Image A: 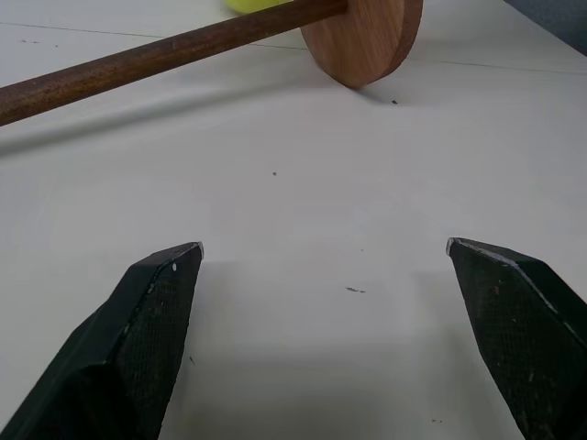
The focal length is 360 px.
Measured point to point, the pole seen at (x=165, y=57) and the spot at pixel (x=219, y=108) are 4.0 cm apart.
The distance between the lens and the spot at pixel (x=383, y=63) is 17.2 cm.
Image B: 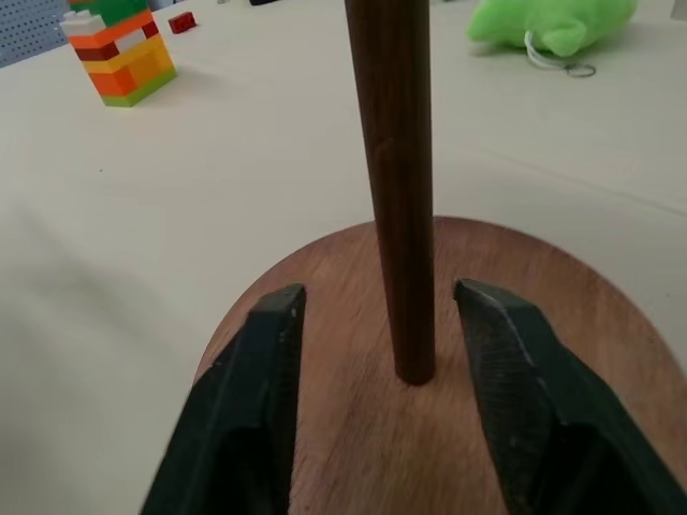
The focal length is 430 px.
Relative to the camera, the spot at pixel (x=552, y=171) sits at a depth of 20.5 cm.
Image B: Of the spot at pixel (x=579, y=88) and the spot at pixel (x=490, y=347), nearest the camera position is the spot at pixel (x=490, y=347).
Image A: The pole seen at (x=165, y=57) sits 14.7 cm from the camera.
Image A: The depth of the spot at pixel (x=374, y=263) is 12.6 cm.
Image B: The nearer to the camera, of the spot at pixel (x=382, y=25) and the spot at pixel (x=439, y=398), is the spot at pixel (x=382, y=25).
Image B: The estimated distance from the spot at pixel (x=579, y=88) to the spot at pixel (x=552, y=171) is 9.2 cm.
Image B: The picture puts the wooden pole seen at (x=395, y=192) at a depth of 8.3 cm.
